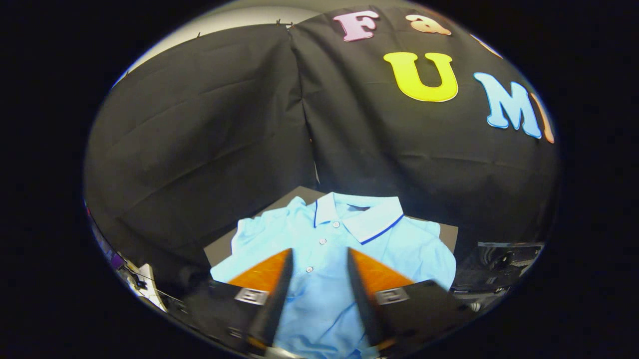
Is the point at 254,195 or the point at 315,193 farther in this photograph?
the point at 254,195

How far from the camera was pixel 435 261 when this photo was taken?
0.141 metres

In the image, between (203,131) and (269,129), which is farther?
(269,129)

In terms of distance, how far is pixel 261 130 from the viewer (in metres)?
0.713

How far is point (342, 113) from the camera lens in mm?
761

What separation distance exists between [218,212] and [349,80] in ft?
3.276

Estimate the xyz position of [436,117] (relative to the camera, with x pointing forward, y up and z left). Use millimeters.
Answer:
(511, 334, -474)

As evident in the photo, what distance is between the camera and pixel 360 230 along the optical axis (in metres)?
0.228

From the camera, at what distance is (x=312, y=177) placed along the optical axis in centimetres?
98.1

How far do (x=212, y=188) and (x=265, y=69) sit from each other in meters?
0.740

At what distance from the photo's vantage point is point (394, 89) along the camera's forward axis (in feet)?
1.840

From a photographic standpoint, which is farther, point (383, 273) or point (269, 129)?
point (269, 129)

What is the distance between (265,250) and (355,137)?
2.486ft

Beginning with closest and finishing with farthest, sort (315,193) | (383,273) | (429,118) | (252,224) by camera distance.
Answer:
(383,273) < (252,224) < (315,193) < (429,118)

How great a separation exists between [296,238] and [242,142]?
25.27 inches

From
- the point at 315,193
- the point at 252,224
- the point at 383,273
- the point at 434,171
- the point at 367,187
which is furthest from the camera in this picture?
the point at 367,187

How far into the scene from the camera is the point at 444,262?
0.134 metres

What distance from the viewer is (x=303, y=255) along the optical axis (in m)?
0.208

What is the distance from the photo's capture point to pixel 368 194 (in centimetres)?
95.2

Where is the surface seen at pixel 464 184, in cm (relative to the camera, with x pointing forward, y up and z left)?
(53.3, 1.0, -62.9)

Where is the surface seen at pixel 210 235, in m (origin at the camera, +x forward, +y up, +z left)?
(0.684, -0.298, 0.607)

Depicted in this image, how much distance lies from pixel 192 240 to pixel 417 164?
1.234 m

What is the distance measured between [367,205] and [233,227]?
0.761 m
